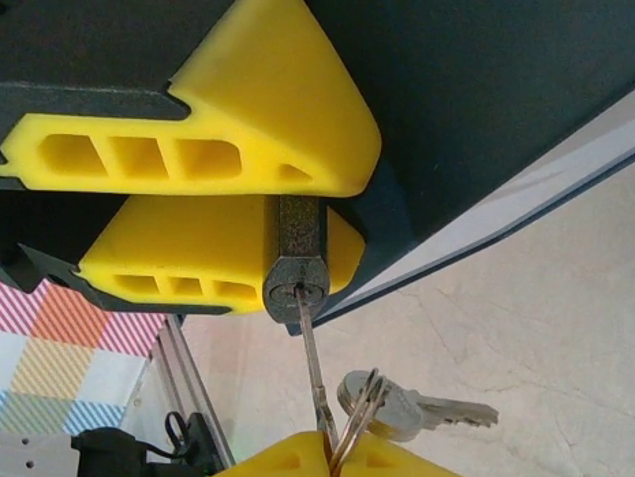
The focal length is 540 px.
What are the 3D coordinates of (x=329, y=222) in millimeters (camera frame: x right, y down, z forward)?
(3, -3, 114)

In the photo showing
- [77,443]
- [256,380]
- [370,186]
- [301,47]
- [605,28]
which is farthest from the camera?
[256,380]

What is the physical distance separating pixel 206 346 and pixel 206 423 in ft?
0.31

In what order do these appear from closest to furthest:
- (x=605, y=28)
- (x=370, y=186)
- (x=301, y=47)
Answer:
1. (x=605, y=28)
2. (x=301, y=47)
3. (x=370, y=186)

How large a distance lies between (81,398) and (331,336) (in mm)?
504

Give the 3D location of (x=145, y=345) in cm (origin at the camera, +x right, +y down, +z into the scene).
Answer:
(-25.0, 15.5, 77.6)

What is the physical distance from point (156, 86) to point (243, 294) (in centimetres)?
5.8

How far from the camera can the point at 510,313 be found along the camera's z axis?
30.3 centimetres

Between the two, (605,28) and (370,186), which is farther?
(370,186)

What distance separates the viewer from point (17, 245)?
124 mm

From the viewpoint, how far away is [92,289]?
0.421 feet

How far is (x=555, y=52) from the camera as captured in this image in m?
0.08

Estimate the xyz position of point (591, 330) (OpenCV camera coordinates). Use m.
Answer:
(0.136, 0.045, 0.260)

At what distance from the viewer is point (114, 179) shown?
9.2cm

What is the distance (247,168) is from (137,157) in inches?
0.73

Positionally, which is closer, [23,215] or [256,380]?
[23,215]

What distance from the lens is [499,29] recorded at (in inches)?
3.30

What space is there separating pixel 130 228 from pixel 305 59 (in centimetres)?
5.4

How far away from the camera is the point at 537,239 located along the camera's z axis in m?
0.30

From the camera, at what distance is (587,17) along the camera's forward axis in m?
0.07

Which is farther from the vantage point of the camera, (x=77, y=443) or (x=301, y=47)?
(x=77, y=443)

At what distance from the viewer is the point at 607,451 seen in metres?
0.24

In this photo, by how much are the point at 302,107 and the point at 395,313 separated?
0.30 meters
